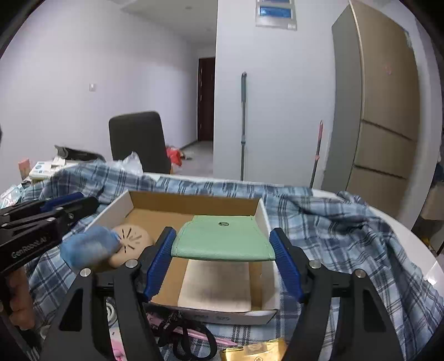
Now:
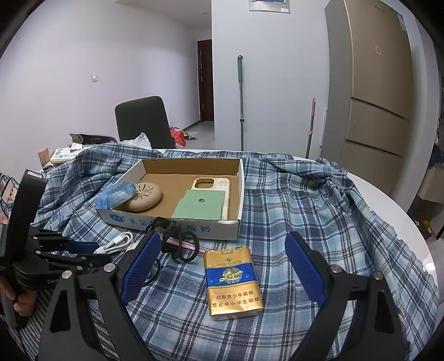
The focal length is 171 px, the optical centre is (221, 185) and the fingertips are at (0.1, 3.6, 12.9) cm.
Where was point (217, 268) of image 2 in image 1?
out of view
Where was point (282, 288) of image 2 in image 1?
out of view
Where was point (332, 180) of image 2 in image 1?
[370, 225]
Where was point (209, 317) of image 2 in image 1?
out of view
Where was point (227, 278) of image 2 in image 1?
out of view
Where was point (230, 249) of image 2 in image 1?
[259, 344]
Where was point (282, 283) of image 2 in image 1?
out of view
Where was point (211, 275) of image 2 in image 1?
out of view
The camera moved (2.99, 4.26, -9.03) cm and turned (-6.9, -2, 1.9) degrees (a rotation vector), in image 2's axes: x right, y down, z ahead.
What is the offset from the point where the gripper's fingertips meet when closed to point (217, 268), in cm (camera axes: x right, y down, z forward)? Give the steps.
In image 1: out of view, so can't triangulate
Depth by eye ≈ 17.7 cm
Right of the camera ≈ -0.4 cm
Down from the camera ≈ 9.3 cm
Offset = (right, down, depth) - fingertips = (-0.4, 9.3, 17.7) - (0.1, 3.6, 12.9) = (-0.5, 5.7, 4.8) cm
Between the fingers? no
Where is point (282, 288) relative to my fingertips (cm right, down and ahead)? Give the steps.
In image 1: out of view, so can't triangulate
Depth by eye ≈ 15.7 cm
Right of the camera ≈ 6.9 cm
Down from the camera ≈ 11.5 cm
Offset = (right, down, depth) - fingertips = (6.9, 11.5, 15.7) - (0.1, 3.6, 12.9) = (6.8, 7.9, 2.8) cm
Between the fingers? no
